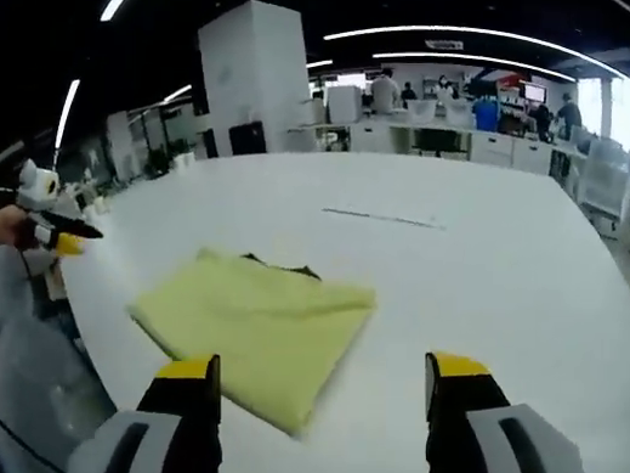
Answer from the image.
the depth at the point at [412, 67]?

196.8 inches

the depth at the point at [358, 141]?

93.9 inches

the depth at the point at [486, 204]?

21.2 inches

